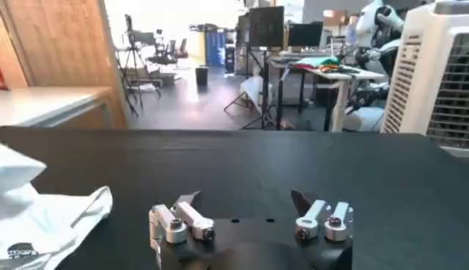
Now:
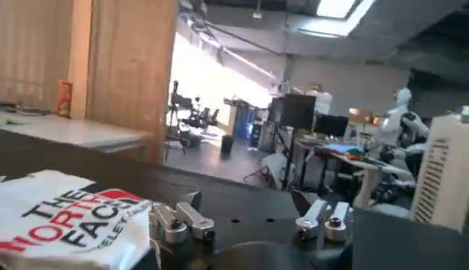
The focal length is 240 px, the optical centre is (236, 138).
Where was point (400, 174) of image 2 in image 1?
[374, 78]
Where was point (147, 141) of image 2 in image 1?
[107, 98]
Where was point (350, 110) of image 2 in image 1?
[324, 12]
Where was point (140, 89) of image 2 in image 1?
[79, 37]
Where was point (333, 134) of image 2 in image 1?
[309, 45]
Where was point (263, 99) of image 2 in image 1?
[230, 18]
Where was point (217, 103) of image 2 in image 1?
[182, 32]
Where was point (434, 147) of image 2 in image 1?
[407, 45]
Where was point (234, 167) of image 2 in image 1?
[214, 99]
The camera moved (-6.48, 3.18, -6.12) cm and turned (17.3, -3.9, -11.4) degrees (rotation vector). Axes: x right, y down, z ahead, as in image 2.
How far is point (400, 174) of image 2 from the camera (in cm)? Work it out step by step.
Same point in image 1: (374, 78)
Lens distortion: small
With the camera's turn undone = (374, 78) rotated by (-17.3, 3.9, 11.4) degrees = (397, 181)
Disparity in y = 181 - 174 = 7 px, too small to triangulate
Estimated depth ≈ 150.3 cm
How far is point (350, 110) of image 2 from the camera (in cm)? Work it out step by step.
Same point in image 1: (324, 12)
Lens distortion: small
With the camera's turn undone = (324, 12) rotated by (-17.3, 3.9, 11.4) degrees = (349, 111)
Disparity in x = 349 - 350 = -1 px, too small to triangulate
Estimated depth ≈ 652.3 cm
